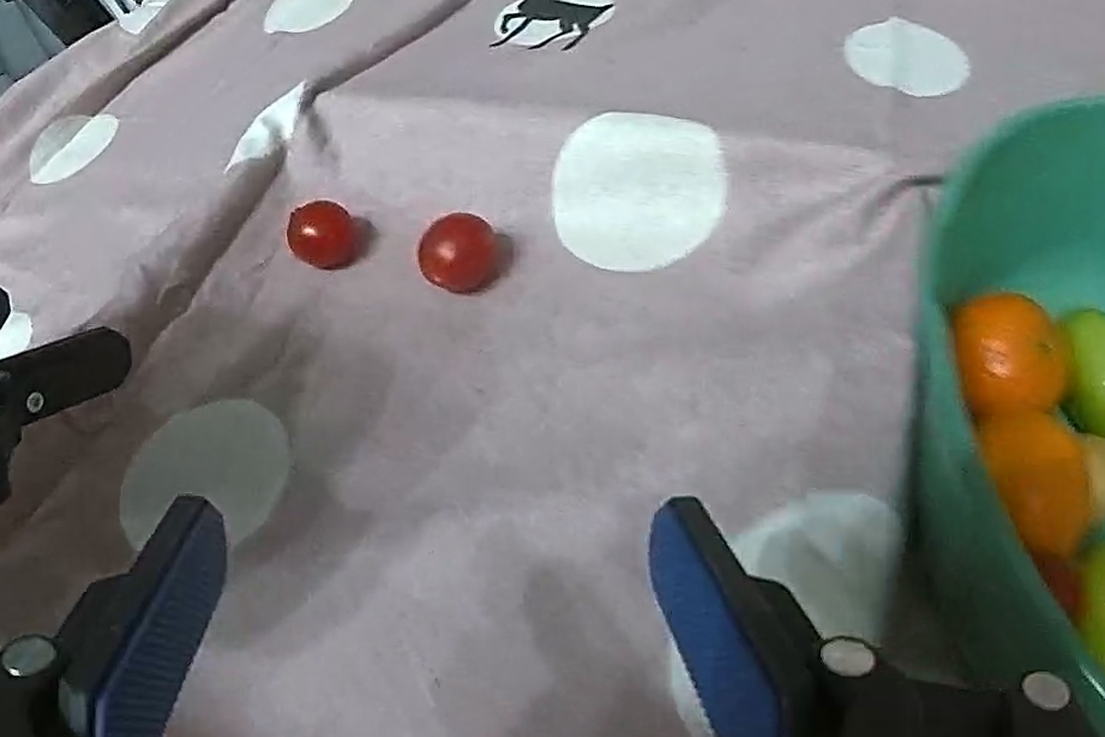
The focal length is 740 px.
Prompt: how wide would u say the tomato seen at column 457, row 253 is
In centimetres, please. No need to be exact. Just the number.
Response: 3

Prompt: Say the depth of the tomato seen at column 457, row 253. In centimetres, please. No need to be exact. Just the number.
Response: 27

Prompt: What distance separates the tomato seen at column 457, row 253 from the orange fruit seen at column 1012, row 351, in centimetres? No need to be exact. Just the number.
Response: 19

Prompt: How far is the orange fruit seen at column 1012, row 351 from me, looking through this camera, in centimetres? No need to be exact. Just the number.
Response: 16

